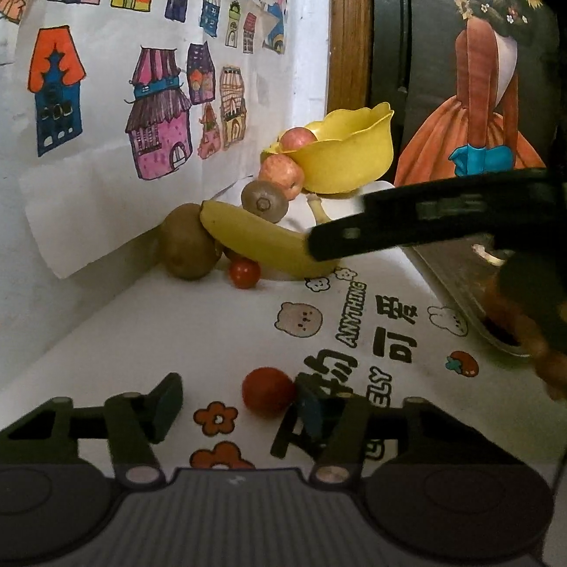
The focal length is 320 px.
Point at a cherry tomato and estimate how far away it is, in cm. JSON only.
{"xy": [245, 272], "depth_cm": 24.6}
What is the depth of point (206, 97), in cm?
26.8
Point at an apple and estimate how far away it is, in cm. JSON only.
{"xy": [279, 170], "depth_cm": 40.4}
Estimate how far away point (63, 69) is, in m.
0.13
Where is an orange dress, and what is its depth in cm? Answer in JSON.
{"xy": [466, 119], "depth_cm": 62.7}
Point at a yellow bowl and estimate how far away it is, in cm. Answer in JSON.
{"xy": [352, 152], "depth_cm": 38.0}
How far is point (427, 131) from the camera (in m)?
0.68
